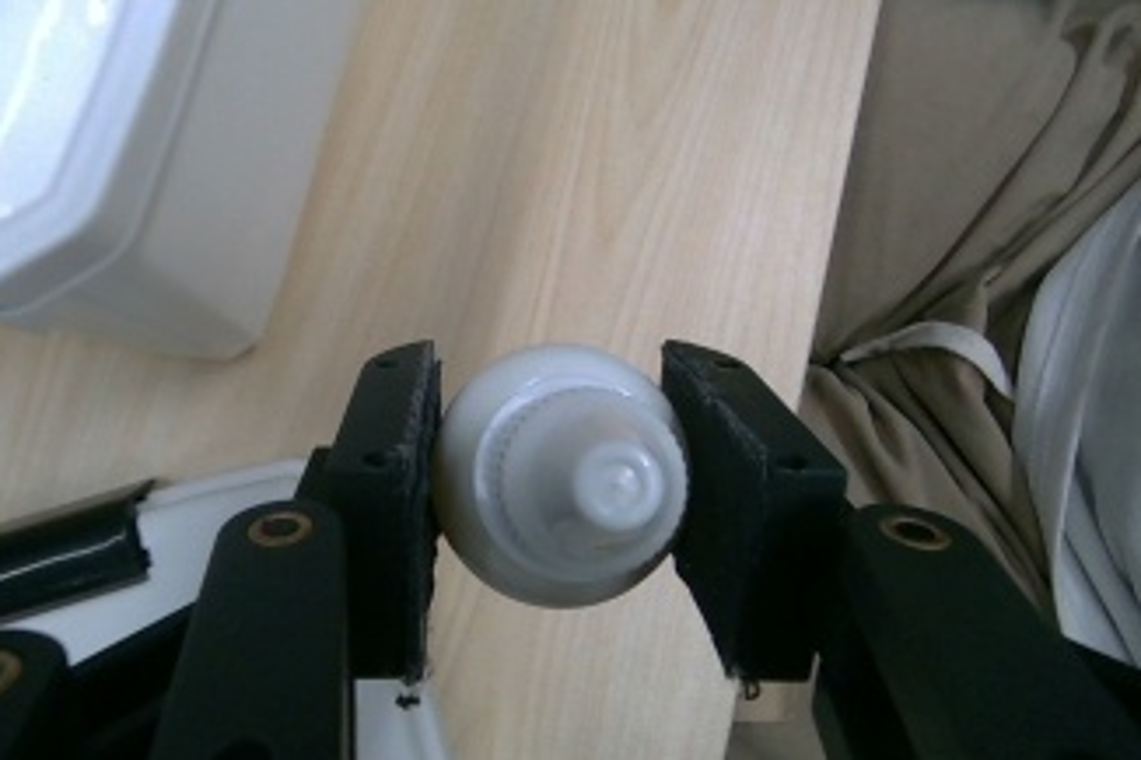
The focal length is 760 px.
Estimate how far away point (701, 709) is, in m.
0.22
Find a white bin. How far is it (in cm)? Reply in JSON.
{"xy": [36, 99], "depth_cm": 24.2}
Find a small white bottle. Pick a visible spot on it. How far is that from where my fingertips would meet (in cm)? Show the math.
Where the fingertips would meet: pixel (547, 404), depth: about 11.4 cm
Small white bottle: pixel (561, 478), depth: about 8.0 cm
Forward = object depth - fingertip depth = 8.0 - 11.4 = -3.4 cm
Right of the fingertips: about -0.1 cm
Down from the fingertips: about 0.6 cm
Straight-line distance = sqrt(forward^2 + right^2 + down^2) = sqrt((-3.4)^2 + (-0.1)^2 + 0.6^2) = 3.5 cm
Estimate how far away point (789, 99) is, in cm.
24.9
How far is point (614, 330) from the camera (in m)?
0.23
